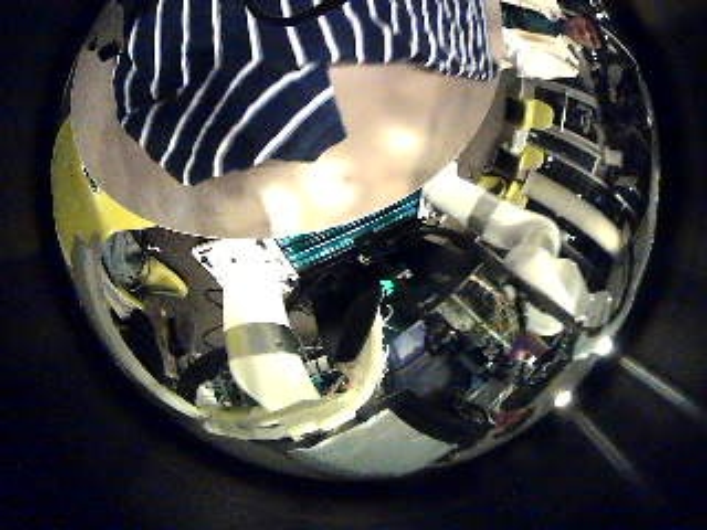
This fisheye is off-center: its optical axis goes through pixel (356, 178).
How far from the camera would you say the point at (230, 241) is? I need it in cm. approximately 20.3 cm
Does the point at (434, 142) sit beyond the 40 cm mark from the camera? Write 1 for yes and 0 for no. 0
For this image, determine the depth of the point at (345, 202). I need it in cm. approximately 20.9 cm
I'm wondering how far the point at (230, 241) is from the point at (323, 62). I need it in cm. approximately 26.3 cm
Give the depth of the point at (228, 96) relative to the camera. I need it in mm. approximately 92 mm
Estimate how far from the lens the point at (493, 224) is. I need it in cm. approximately 25.6 cm
